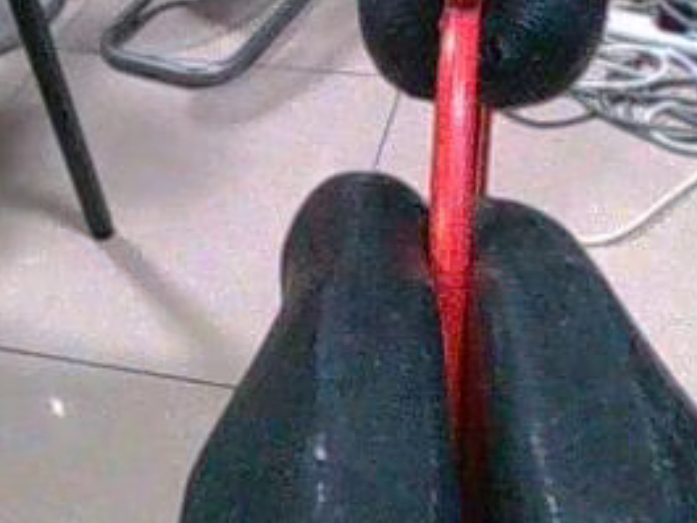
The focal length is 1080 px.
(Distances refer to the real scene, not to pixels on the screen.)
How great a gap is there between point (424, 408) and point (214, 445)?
1.5 cm

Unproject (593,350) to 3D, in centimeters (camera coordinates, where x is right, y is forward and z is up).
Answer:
(1.6, 7.2, -0.6)

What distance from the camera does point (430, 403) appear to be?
2.74 inches

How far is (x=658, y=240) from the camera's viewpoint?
1.214 metres

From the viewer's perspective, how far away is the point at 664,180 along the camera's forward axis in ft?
4.191

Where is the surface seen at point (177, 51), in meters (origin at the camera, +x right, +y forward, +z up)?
(-0.254, 1.555, 0.313)

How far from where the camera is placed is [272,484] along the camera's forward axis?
0.064m

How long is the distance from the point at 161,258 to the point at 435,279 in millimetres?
1200

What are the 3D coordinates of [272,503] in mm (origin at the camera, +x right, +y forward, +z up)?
(-4, 63, -14)

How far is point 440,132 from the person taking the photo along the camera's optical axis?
0.091 m

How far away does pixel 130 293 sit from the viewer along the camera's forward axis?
1231mm

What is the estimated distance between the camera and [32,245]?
4.252 ft

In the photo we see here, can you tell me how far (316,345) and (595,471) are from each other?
19 millimetres

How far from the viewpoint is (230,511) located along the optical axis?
0.066 m

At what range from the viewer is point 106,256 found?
1.272m

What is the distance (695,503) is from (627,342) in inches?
0.51
